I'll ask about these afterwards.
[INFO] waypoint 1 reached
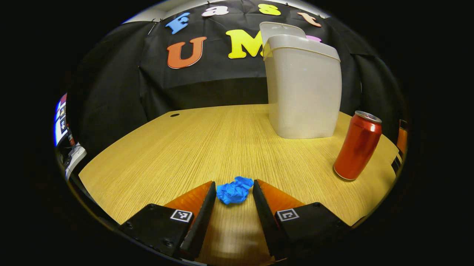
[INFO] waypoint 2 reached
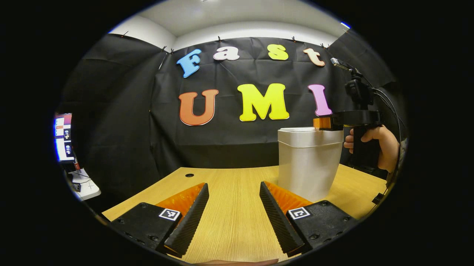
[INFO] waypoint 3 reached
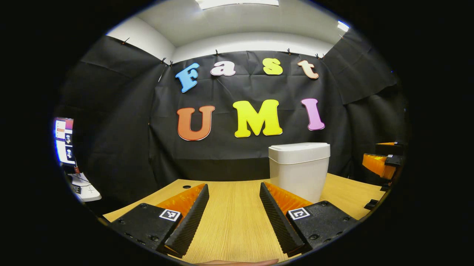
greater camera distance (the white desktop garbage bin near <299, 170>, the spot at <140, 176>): the spot at <140, 176>
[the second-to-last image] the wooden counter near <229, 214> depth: 0.28m
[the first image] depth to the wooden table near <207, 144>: 0.26m
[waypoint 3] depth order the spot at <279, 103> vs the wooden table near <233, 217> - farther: the spot at <279, 103>
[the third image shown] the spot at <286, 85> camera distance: 0.79m
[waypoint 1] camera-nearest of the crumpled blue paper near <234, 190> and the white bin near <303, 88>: the crumpled blue paper
